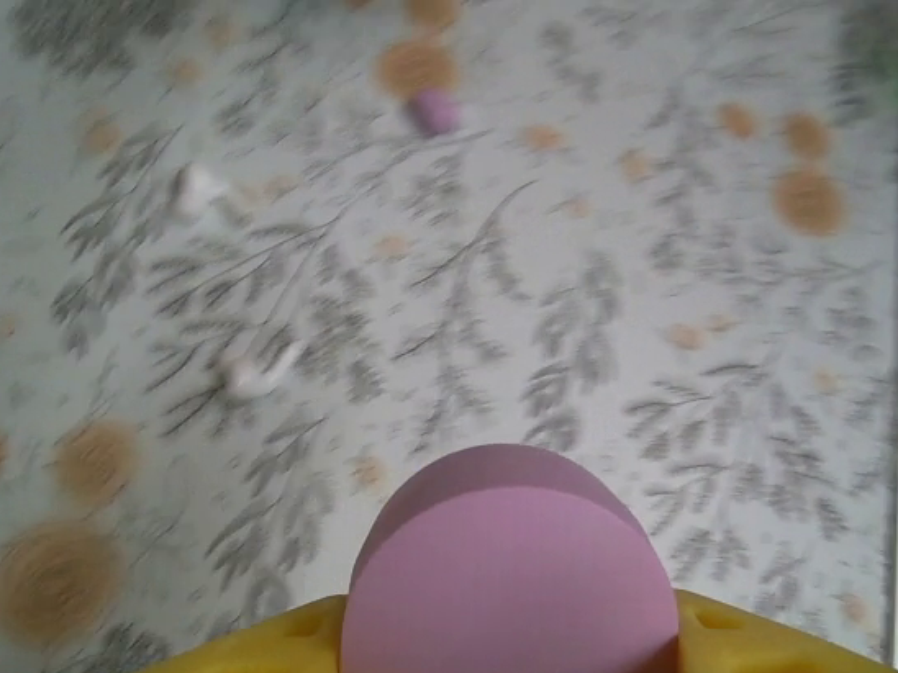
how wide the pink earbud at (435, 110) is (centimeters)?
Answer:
1.9 cm.
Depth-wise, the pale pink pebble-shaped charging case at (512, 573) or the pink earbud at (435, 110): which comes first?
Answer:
The pale pink pebble-shaped charging case.
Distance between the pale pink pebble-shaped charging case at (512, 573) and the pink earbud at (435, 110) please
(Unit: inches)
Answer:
10.4 in.
